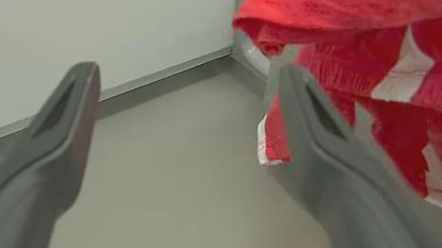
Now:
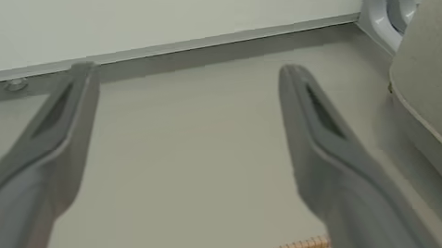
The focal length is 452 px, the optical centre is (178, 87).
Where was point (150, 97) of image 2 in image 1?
hidden
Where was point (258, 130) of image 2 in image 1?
[154, 181]
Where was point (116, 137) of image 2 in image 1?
hidden
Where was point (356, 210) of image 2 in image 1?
on the gripper
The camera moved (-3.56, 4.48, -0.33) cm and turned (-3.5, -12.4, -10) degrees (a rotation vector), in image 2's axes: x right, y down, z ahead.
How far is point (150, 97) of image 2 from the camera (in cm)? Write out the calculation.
In image 1: hidden, so can't triangulate
Depth ≈ 83.8 cm
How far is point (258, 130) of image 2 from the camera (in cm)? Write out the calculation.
In image 1: (154, 181)
Lens distortion: small
Corrected for the turn = (154, 181) rotated by (3.5, 12.4, 10) degrees = (238, 156)
Parallax in y = 156 - 130 = 26 px
Pixels from centre = 156 - 87 = 69 px
Depth = (focal length · move down - pixels from centre · move ahead) / parallax = (452 · 4.48 - 69 · (-0.33)) / 26 = (2024.96 - (-22.77)) / 26 = 2047.73 / 26 = 78.8 cm
